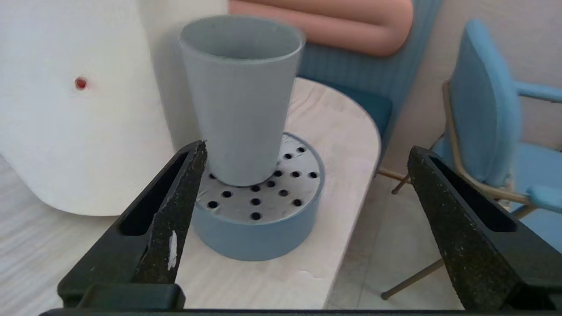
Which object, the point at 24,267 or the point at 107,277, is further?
the point at 24,267

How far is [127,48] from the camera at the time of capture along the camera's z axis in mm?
166

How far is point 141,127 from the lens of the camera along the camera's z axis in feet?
0.654

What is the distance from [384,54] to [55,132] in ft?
3.362

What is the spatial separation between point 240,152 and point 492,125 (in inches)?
20.80

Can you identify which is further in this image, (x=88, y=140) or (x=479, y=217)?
(x=88, y=140)

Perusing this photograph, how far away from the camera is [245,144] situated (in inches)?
7.77

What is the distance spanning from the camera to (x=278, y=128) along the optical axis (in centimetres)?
20.3

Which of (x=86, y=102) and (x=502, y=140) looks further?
(x=502, y=140)

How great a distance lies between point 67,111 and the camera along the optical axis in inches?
6.95

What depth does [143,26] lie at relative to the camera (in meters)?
0.165

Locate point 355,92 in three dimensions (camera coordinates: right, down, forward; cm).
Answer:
(29.3, -27.0, 112.8)

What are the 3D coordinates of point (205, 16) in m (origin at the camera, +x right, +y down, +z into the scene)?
(-0.056, -0.107, 0.212)

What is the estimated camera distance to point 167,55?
189mm

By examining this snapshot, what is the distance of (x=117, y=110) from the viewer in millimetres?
184

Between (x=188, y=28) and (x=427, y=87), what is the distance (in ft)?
3.466

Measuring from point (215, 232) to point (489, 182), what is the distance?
0.593 m

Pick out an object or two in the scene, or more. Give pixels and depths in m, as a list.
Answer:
- blue chair (487, 119): 0.539 m
